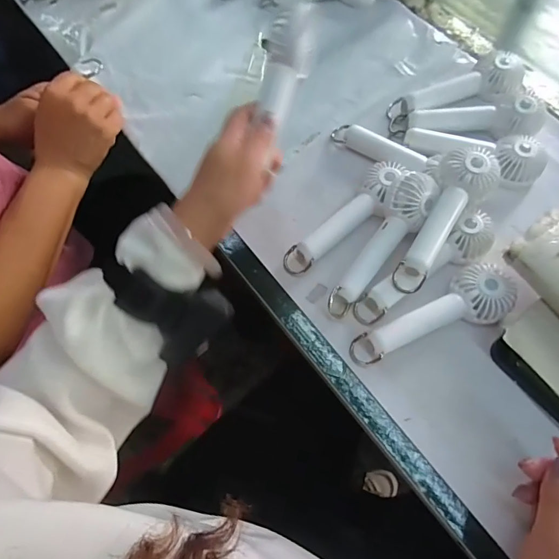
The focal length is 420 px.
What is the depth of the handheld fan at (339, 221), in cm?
42.7
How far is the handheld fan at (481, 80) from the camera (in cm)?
48.6
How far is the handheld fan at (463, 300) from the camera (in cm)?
38.6
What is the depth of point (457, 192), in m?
0.371
